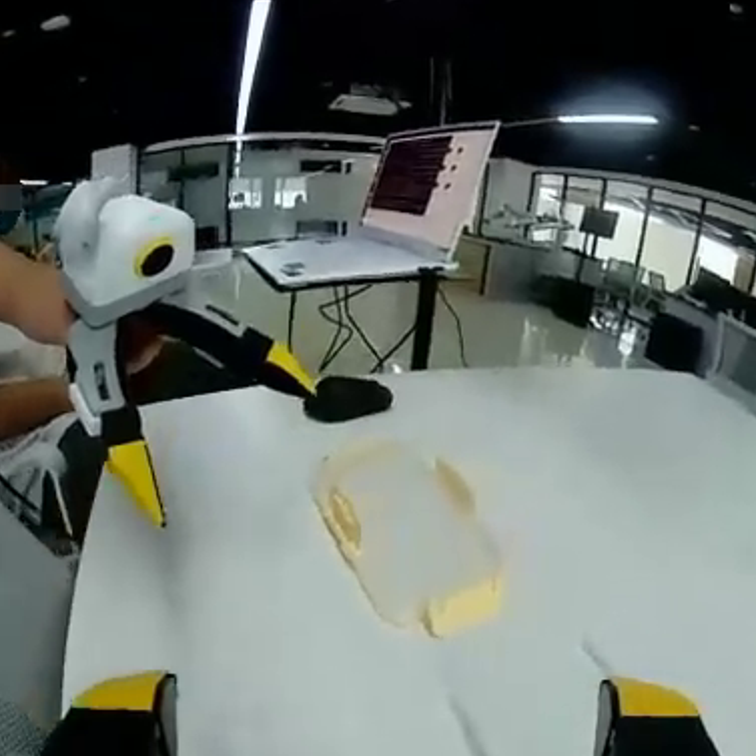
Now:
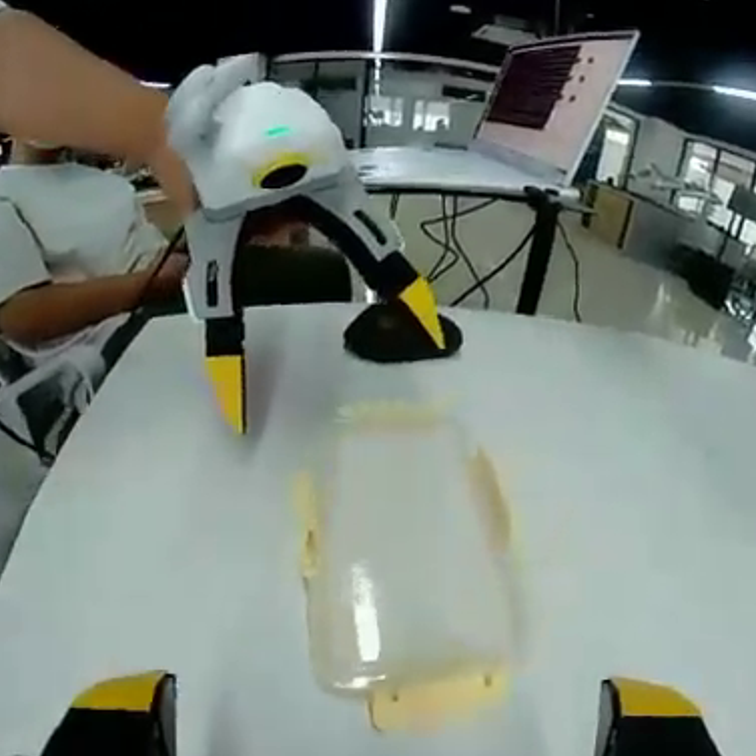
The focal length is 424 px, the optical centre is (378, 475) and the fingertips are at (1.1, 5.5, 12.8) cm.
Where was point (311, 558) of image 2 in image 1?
[356, 546]
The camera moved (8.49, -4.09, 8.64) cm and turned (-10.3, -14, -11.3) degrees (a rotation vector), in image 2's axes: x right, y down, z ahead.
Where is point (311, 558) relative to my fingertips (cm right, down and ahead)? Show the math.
Same point in image 1: (356, 546)
Lens distortion: small
Without the rotation = (356, 546) rotated by (10.3, 14, 11.3) degrees = (454, 474)
Shift in x = 454 - 311 = 143 px
Pixels from centre = 454 - 378 = 76 px
Depth = (focal length × move right - pixels from centre × move ahead) / shift = (424 × 8.49 - 76 × 8.64) / 143 = (3599.76 - 656.64) / 143 = 2943.12 / 143 = 20.6 cm
Right of the camera = (x - centre x) × depth / focal length = (311 - 378) × 20.6 / 424 = -3.3 cm
Down from the camera = (y - centre y) × depth / focal length = (558 - 475) × 20.6 / 424 = 4.0 cm
Offset = (right, down, depth) - fingertips = (-3.3, 4.0, 20.6) - (1.1, 5.5, 12.8) = (-4.4, -1.5, 7.8) cm
Is that point where the fingertips would close? no
